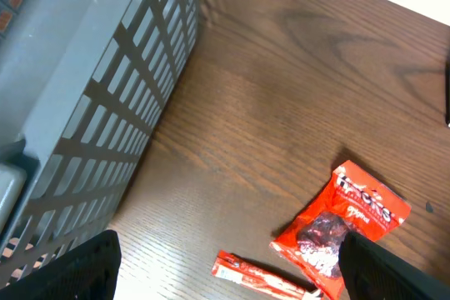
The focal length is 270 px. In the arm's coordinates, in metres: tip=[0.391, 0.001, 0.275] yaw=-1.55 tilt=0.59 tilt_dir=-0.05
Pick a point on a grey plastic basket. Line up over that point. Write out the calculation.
Grey plastic basket: pixel (69, 95)
Where the gripper would land: (217, 201)
Offset right in the image ≈ -0.069 m
Offset up in the image ≈ 0.060 m
Image right, in the arm's axes = (cos(yaw), sin(yaw)) = (cos(-1.55), sin(-1.55)) = (0.021, -1.000)
Image up, in the arm's axes = (-sin(yaw), cos(yaw)) = (1.000, 0.021)
Move = offset right × image right + offset up × image up = -0.069 × (0.021, -1.000) + 0.060 × (1.000, 0.021) = (0.059, 0.070) m
New position = tip + move = (0.391, 0.001) + (0.059, 0.070) = (0.450, 0.071) m
Length of the move = √(0.059² + 0.070²) = 0.092 m
Lined up before the move (within 0.02 m)? 0.092 ≥ 0.02, so no
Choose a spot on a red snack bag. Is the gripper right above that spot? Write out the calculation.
Red snack bag: pixel (356, 205)
Where the gripper would land: (217, 201)
Offset right in the image ≈ 0.179 m
Offset up in the image ≈ -0.002 m
Image right, in the arm's axes = (cos(yaw), sin(yaw)) = (cos(-1.55), sin(-1.55)) = (0.021, -1.000)
Image up, in the arm's axes = (-sin(yaw), cos(yaw)) = (1.000, 0.021)
Move = offset right × image right + offset up × image up = 0.179 × (0.021, -1.000) + (-0.002) × (1.000, 0.021) = (0.002, -0.179) m
New position = tip + move = (0.391, 0.001) + (0.002, -0.179) = (0.393, -0.178) m
Length of the move = √(0.002² + (-0.179)²) = 0.179 m
Lined up (within 0.02 m)? 0.179 ≥ 0.02, so no
